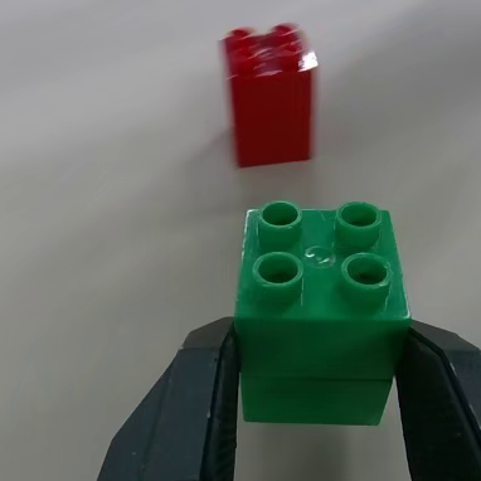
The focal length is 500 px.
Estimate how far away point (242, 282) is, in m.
0.10
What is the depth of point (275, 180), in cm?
20.7
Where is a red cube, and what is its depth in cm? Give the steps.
Position in the image: (272, 66)
Edges: (267, 33), (281, 161)
Size in the image = √((281 − 267)² + (161 − 33)²) = 129 px
Actual size ≈ 5.0 cm
Depth = focal length × actual size ÷ size in the image = 500 × 5.0 ÷ 129 = 19.4 cm
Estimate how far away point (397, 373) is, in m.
0.10
